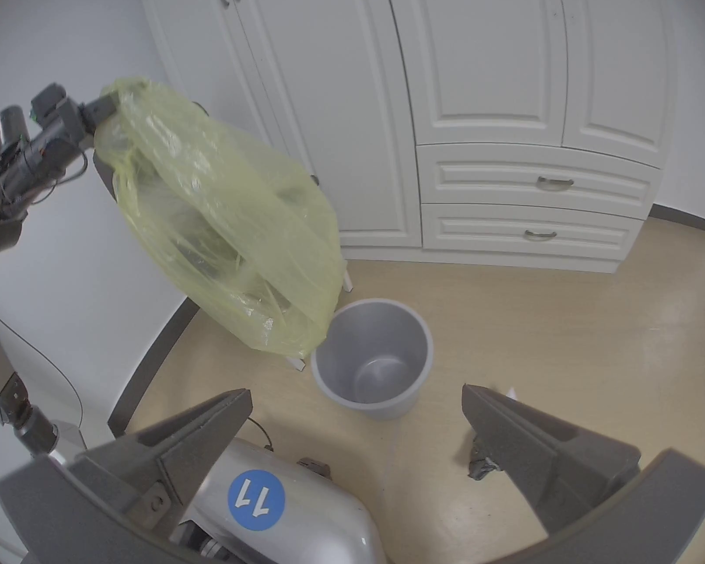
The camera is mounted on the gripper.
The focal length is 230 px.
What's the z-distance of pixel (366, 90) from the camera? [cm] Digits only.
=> 47.0
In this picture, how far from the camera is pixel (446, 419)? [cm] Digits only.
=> 47.7
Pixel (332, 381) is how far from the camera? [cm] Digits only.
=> 44.3
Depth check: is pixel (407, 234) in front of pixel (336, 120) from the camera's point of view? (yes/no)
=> No
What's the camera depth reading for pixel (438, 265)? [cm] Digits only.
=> 83.7
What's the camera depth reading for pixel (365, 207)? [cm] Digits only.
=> 74.9
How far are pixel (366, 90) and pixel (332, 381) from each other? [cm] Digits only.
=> 69.5
